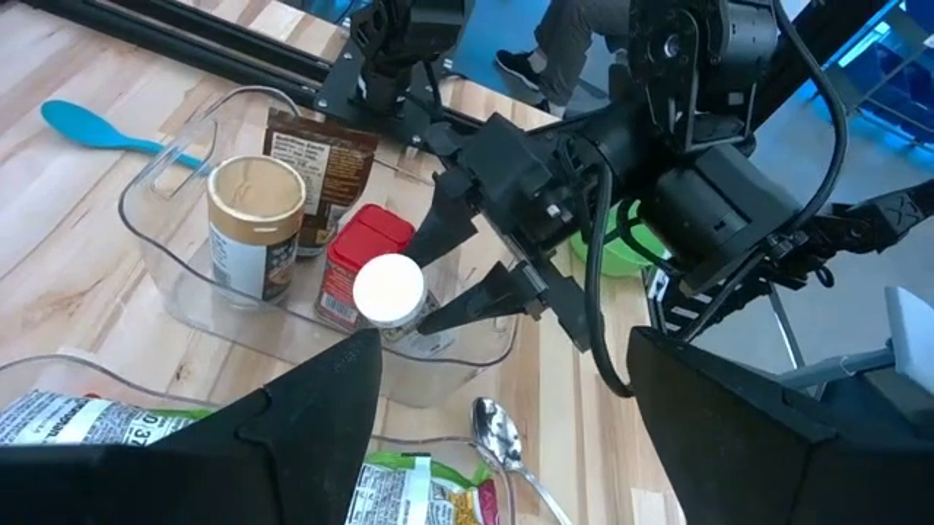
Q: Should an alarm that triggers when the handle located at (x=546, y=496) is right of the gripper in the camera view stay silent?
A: No.
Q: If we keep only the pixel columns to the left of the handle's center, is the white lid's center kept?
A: Yes.
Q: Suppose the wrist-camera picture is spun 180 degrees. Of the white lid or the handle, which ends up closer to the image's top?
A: The handle.
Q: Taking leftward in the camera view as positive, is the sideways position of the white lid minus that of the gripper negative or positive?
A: Positive.
